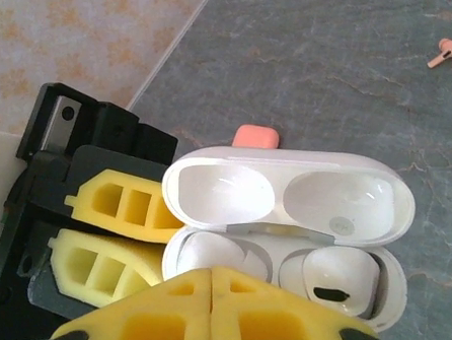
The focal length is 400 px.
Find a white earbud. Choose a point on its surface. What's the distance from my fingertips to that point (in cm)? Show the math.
Where the fingertips would meet: pixel (213, 286), depth ≈ 9.3 cm
White earbud: pixel (336, 277), depth ≈ 9.0 cm
Ahead = object depth − fingertip depth = 9.0 − 9.3 = -0.3 cm
Right of the fingertips ≈ 2.8 cm
Down from the fingertips ≈ -0.3 cm
Straight-line distance = √(ahead² + right² + down²) = √((-0.3)² + 2.8² + (-0.3)²) = 2.8 cm
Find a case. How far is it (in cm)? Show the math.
Location: (283, 203)
Edges: (163, 193), (383, 246)
Span in the image = √((383 − 163)² + (246 − 193)²) = 226 px
True span ≈ 5.7 cm
Distance from the camera = focal length × true span ÷ span in the image = 400 × 5.7 ÷ 226 = 10.1 cm
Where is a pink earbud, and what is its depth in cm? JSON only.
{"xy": [449, 48], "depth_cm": 37.3}
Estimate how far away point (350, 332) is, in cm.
6.2
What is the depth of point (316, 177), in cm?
9.6
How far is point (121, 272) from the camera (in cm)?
12.5
